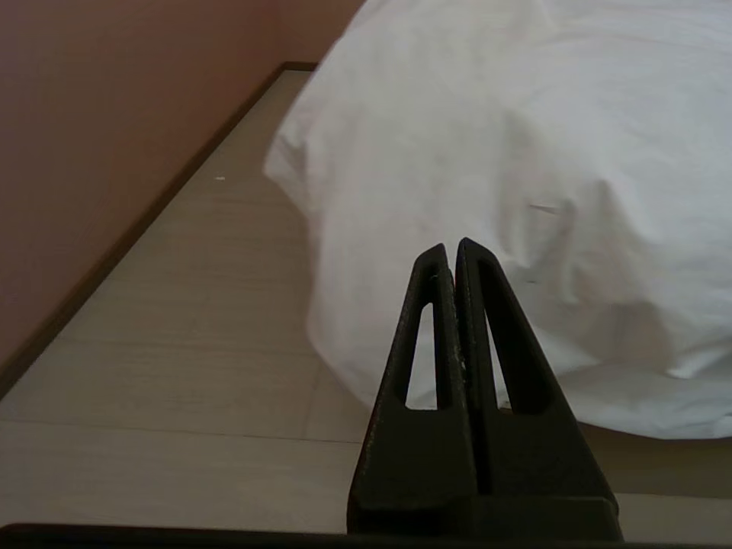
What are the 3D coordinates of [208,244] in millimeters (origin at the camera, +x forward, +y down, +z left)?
(1355, -79, 410)

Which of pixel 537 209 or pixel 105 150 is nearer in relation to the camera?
pixel 537 209

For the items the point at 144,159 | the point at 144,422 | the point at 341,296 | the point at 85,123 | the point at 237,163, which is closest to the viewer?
the point at 341,296

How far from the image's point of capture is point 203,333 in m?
1.088

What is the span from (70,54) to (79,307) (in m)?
0.547

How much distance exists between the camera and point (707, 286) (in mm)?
352

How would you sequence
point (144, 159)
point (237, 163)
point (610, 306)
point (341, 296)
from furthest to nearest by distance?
point (237, 163)
point (144, 159)
point (341, 296)
point (610, 306)

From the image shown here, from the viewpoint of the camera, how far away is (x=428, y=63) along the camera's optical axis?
483 mm

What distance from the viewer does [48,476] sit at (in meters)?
0.839

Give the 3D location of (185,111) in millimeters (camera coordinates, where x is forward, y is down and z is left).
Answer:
(1646, -519, 569)

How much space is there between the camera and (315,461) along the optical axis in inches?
33.13

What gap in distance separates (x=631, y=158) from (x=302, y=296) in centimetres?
87.9

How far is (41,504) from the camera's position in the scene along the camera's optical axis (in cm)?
80.4

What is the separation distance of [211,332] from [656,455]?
882 mm

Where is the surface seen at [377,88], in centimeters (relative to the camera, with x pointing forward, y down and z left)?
(48.6, -18.0, -1.2)

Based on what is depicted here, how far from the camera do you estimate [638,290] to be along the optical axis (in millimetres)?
361

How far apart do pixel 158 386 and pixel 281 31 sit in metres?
2.237

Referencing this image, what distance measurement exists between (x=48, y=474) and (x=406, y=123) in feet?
2.689

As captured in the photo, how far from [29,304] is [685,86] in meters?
1.152

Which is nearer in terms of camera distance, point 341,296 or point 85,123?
point 341,296

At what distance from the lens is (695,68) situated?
407 millimetres

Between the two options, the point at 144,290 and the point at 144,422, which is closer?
the point at 144,422

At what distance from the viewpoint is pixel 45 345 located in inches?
42.37
